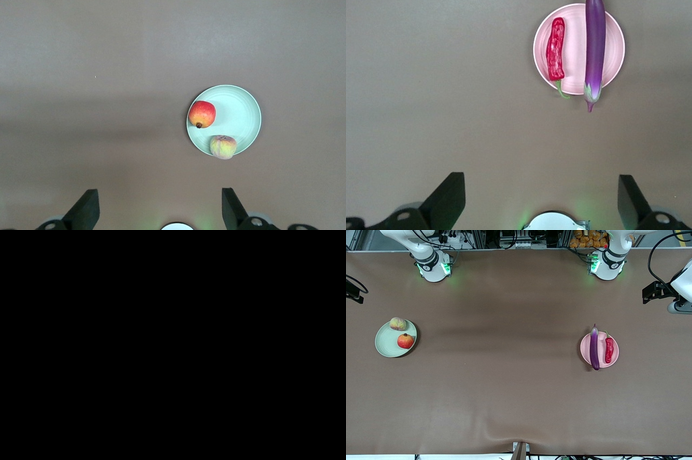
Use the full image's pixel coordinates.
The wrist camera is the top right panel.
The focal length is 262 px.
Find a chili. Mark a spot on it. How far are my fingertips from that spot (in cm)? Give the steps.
Where the fingertips would meet: at (541, 190), depth ≈ 16.4 cm
Chili: at (556, 48), depth ≈ 55.4 cm
Ahead = object depth - fingertip depth = 55.4 - 16.4 = 39.0 cm
Right of the fingertips ≈ 0.7 cm
Down from the fingertips ≈ -15.5 cm
Distance = √(ahead² + right² + down²) = √(39.0² + 0.7² + (-15.5)²) = 42.0 cm
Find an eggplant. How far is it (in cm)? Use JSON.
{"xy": [595, 41], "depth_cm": 52.4}
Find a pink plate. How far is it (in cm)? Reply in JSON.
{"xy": [574, 56], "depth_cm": 59.1}
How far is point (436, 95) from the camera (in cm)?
64.1
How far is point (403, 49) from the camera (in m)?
0.61
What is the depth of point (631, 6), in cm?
55.9
